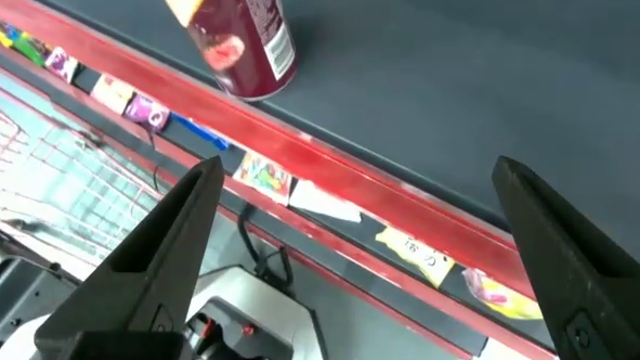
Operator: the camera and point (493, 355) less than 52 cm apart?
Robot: no
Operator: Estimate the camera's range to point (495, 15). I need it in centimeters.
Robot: Its depth is about 27.0 cm.
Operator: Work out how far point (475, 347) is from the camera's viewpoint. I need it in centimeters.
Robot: I'd estimate 90.2 cm.
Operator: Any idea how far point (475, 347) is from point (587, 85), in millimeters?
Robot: Around 859 mm.
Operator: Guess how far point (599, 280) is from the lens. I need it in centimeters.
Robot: It's 7.3 cm away.
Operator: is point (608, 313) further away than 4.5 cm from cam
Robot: yes
